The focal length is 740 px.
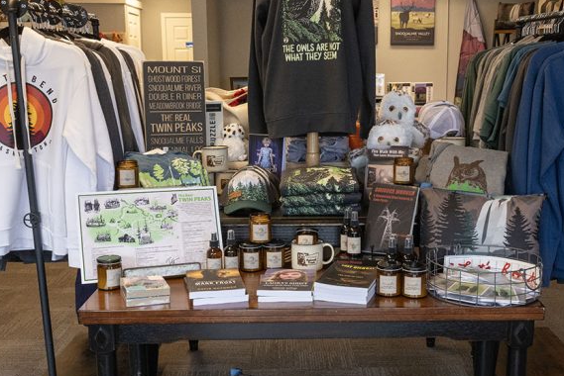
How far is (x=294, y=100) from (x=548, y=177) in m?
0.99

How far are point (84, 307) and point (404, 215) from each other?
1004 millimetres

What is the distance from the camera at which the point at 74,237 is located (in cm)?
247

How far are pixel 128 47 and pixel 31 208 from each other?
93cm

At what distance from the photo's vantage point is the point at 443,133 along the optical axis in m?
2.98

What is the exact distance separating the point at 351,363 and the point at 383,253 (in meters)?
1.35

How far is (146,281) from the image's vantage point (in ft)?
6.95

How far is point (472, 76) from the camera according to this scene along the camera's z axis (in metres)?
3.23

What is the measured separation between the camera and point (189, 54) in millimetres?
12073

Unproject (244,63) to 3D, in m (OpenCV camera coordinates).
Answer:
(-0.37, -1.25, 7.55)

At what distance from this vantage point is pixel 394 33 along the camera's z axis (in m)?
7.48

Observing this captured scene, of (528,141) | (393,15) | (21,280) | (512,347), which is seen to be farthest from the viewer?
(393,15)

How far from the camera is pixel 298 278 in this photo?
210 centimetres

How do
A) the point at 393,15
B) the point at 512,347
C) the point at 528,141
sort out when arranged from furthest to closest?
the point at 393,15 → the point at 528,141 → the point at 512,347

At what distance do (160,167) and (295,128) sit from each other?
0.57 meters

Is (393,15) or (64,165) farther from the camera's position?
(393,15)

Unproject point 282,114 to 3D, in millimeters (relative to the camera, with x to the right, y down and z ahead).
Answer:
(3, -282, 2850)

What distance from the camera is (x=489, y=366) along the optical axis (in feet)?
7.98

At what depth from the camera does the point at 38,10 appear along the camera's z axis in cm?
276

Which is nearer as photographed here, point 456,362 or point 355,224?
point 355,224

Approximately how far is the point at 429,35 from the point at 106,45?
514 cm

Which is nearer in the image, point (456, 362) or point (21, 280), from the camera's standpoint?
point (456, 362)

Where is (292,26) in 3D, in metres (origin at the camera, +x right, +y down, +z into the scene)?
(0.04, -0.61, 2.82)
